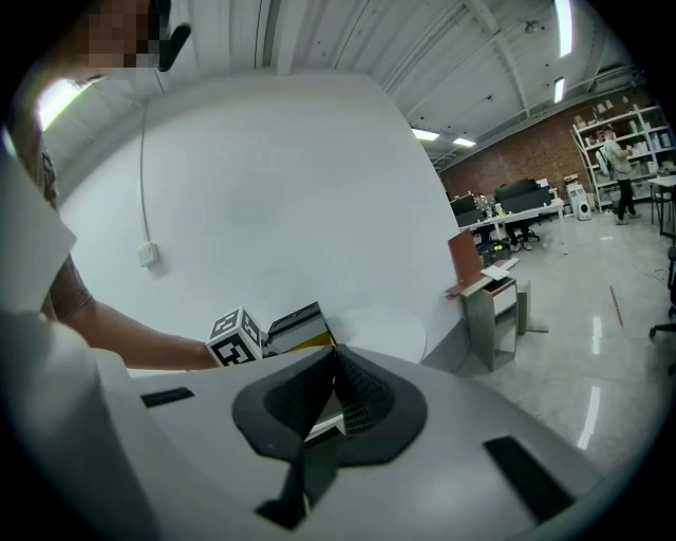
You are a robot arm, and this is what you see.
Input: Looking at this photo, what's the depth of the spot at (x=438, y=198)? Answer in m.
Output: The spot at (x=438, y=198) sits about 1.138 meters away.
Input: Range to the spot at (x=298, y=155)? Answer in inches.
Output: Estimated at 29.0 inches.
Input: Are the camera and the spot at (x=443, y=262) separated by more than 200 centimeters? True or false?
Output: False
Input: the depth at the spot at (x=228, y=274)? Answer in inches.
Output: Its depth is about 23.6 inches.
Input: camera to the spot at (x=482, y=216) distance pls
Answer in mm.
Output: The camera is 2329 millimeters from the spot at (x=482, y=216).
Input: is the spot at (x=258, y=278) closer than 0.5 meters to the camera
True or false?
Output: False
